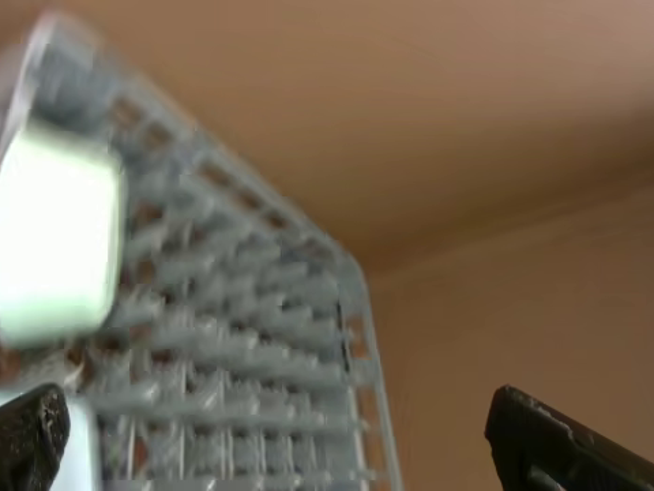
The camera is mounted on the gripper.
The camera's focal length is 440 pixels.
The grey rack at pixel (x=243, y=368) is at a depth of 44.7 centimeters.
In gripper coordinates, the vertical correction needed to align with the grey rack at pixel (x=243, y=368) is 22.9 centimeters down.
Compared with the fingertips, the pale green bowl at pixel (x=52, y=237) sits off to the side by 10.6 centimeters left.
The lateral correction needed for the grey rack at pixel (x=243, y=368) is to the left.
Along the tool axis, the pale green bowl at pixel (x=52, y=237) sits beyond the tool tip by 11.6 centimeters.
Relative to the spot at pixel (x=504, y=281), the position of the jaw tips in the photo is lower.
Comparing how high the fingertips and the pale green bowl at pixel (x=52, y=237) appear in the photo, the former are lower.
